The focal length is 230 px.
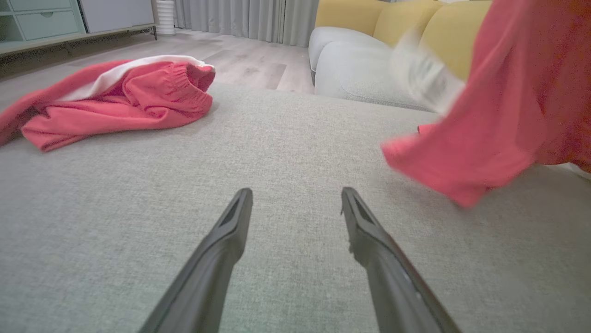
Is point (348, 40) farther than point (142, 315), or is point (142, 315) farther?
point (348, 40)

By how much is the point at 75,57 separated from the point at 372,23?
2676 mm

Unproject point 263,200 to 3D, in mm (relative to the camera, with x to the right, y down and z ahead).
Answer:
(-26, 19, 186)

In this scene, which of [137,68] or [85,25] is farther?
[85,25]

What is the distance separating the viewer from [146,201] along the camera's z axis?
172 mm

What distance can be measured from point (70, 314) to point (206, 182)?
0.374ft

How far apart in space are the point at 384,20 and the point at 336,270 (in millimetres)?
2630

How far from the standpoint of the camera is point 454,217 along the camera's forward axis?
0.194 meters

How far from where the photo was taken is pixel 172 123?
0.247 metres

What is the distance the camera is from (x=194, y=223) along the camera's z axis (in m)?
0.163

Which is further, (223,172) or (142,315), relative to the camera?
(223,172)

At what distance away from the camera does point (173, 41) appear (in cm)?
242.2

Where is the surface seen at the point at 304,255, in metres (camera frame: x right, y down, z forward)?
(0.005, 0.054, 0.155)

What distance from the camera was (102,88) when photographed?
0.798ft

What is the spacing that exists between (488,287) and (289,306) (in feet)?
0.459

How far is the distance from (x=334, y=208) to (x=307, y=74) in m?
2.075

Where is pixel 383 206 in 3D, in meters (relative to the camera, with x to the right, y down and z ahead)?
(0.076, 0.025, 0.195)

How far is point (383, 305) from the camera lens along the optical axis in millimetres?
66

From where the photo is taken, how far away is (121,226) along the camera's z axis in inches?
6.08

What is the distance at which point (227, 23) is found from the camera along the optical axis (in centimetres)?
313.3

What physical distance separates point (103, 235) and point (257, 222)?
103 mm

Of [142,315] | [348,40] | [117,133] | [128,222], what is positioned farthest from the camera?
[348,40]

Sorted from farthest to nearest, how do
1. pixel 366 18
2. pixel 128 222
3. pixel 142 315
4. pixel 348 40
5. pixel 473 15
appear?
pixel 366 18
pixel 348 40
pixel 473 15
pixel 128 222
pixel 142 315
